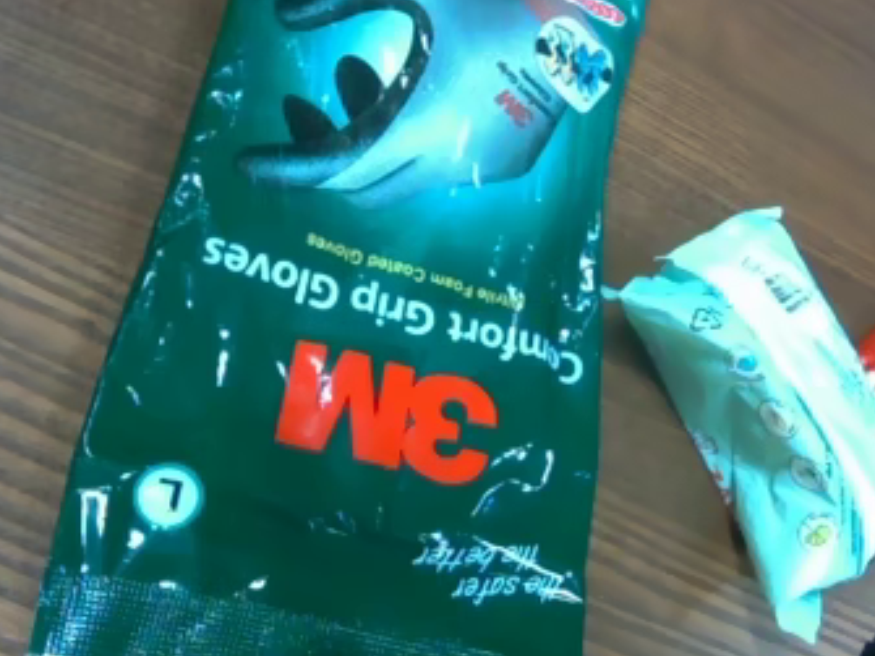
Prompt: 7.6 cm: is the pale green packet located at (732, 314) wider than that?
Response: no

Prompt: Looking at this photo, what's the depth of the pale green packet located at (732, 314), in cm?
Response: around 25.3 cm

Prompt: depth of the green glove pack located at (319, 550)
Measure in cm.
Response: around 21.2 cm

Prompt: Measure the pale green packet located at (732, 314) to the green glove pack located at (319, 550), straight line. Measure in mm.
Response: around 140 mm

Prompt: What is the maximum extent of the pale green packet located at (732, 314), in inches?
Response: around 4.4 in

